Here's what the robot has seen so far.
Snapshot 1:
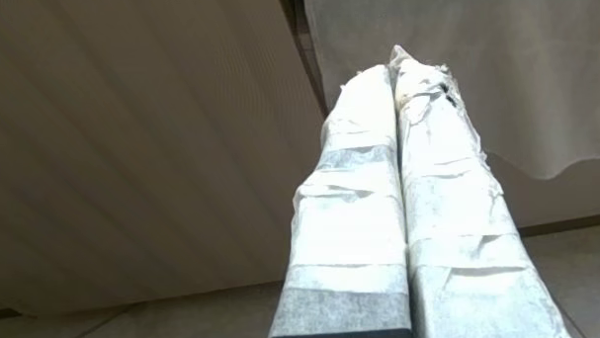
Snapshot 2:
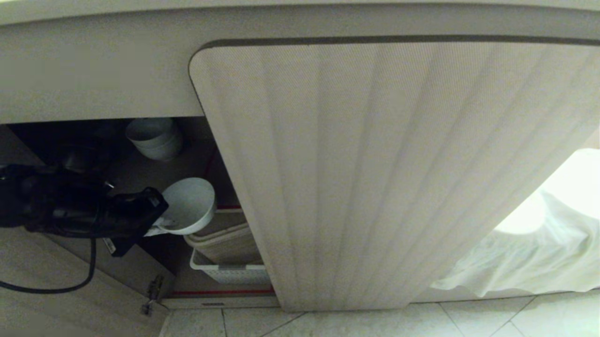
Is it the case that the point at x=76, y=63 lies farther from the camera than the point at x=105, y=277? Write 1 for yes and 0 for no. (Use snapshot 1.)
0
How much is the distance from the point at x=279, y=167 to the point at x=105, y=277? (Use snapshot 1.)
They're about 27.6 cm apart.
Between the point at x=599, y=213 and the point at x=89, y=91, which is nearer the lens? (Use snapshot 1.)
The point at x=89, y=91 sits closer.
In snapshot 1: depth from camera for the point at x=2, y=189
It's about 50.2 cm away.
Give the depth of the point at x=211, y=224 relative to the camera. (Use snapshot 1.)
57.5 cm from the camera.
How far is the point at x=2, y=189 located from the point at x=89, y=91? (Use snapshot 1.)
~15.4 cm
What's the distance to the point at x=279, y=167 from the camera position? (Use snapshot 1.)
That's 49.5 cm.
